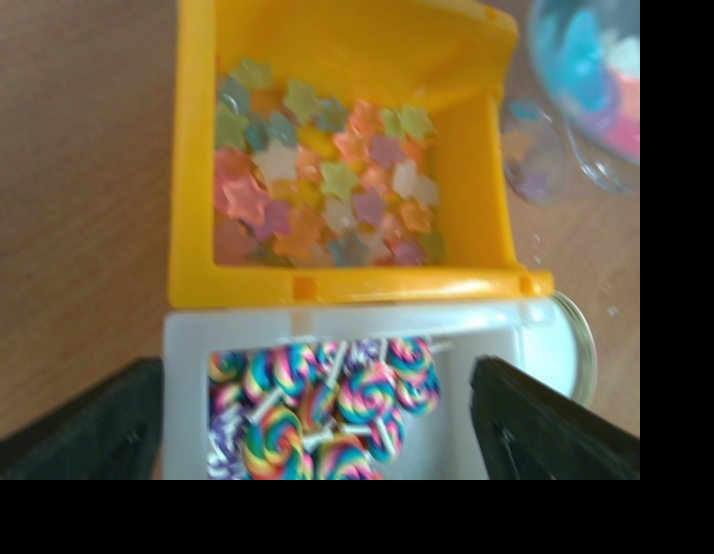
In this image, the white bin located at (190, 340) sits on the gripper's left.
